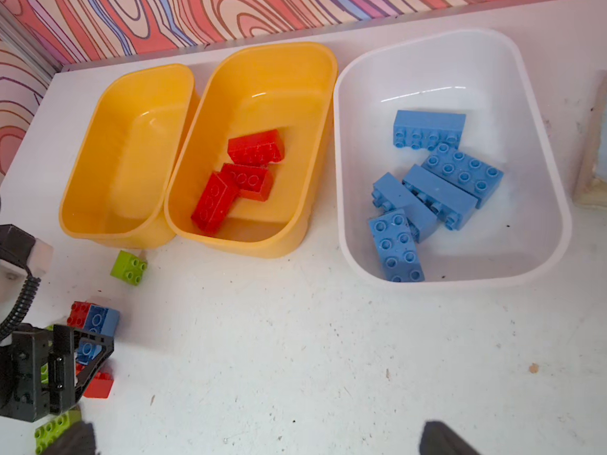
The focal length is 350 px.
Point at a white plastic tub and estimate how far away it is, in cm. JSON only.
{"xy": [459, 71], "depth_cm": 37.1}
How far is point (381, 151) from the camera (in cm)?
39.1
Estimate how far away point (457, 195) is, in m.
0.316
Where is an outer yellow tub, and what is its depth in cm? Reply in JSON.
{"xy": [114, 195], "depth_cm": 52.0}
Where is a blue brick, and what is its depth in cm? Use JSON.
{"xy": [424, 130], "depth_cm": 35.3}
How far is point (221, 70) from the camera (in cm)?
44.7
